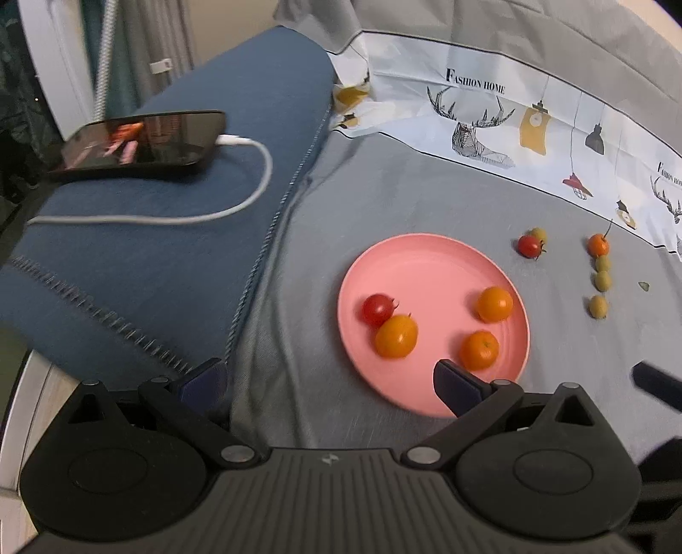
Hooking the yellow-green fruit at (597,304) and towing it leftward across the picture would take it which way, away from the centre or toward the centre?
toward the centre

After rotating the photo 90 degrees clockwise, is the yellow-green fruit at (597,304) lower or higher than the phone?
lower

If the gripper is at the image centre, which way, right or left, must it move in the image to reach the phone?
left

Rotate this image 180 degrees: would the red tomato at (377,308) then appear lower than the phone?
no

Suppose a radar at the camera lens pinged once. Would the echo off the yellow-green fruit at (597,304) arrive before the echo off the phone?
no

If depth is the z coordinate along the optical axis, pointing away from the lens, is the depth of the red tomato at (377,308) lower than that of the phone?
no

